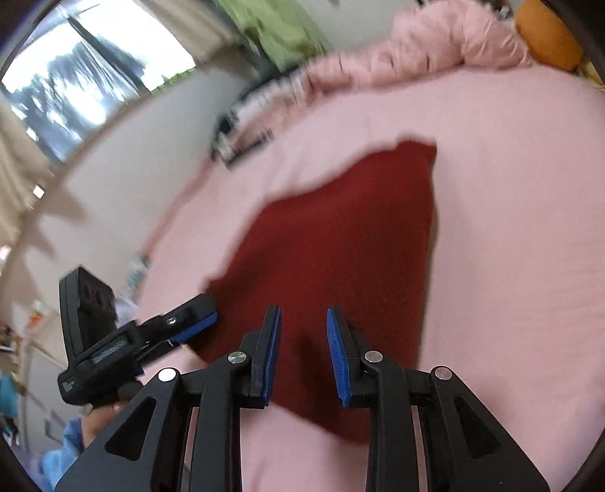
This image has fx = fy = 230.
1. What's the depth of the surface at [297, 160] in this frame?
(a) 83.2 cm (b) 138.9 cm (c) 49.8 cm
(c) 49.8 cm
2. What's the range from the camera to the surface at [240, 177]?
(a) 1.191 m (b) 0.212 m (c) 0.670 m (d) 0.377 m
(c) 0.670 m
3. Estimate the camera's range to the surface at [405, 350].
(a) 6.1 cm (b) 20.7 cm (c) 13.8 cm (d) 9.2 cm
(c) 13.8 cm
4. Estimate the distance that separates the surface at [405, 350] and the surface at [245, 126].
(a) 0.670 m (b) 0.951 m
(b) 0.951 m
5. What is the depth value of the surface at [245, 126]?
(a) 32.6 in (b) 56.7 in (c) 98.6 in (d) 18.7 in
(a) 32.6 in
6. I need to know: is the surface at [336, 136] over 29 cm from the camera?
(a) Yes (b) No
(a) Yes
